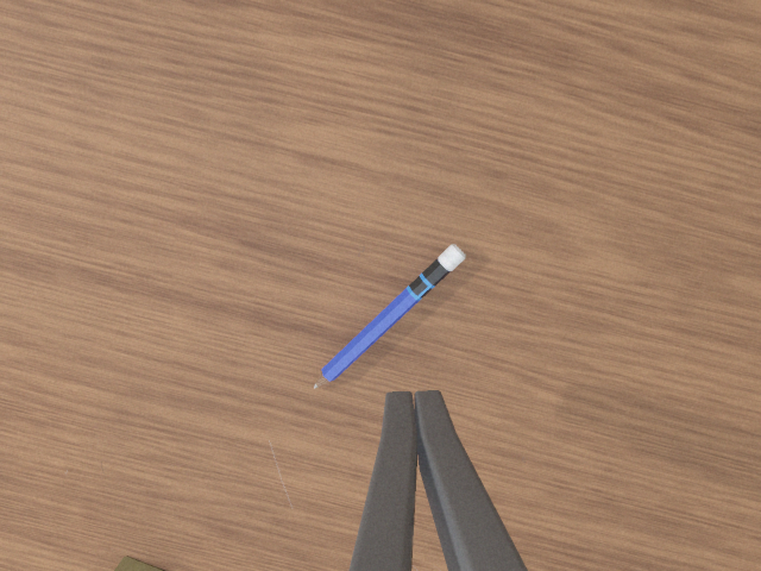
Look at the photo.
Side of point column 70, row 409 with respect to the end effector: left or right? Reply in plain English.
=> Point column 70, row 409? left.
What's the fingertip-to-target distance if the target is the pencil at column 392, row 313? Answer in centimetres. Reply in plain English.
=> I estimate 5 cm.
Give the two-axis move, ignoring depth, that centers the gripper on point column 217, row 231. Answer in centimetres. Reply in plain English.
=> Slide 9 cm left and 5 cm up.
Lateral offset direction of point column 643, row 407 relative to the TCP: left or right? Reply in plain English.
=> Right, no doubt.
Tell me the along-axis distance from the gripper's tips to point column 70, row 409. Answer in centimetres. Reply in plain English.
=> That'd be 6 cm.
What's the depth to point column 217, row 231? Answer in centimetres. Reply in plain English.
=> 17 cm, roughly.
